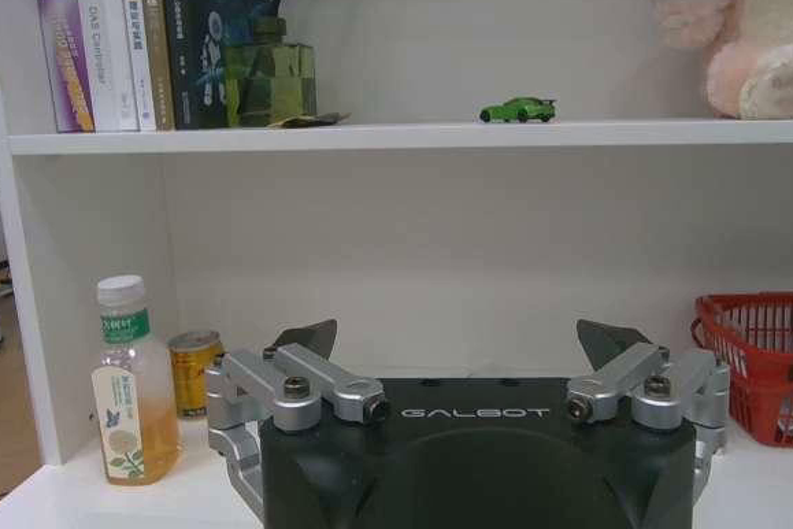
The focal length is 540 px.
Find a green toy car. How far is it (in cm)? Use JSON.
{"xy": [525, 110], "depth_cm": 52.4}
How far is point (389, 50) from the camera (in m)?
0.693
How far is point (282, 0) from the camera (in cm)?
69.6
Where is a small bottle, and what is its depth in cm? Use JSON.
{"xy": [132, 378], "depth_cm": 51.4}
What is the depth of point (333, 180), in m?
0.730
